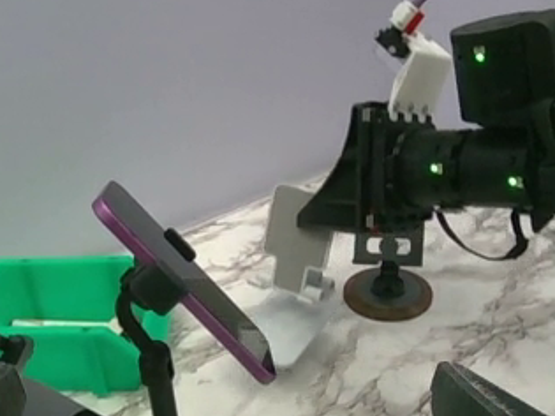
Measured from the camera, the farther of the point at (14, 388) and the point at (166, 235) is the point at (166, 235).
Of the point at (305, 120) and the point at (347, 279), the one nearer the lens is the point at (347, 279).
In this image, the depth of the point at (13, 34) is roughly 68 centimeters.
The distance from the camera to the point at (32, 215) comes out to 75 centimeters.
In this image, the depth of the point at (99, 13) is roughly 72 centimeters.
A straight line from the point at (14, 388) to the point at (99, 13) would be 64 centimeters long.
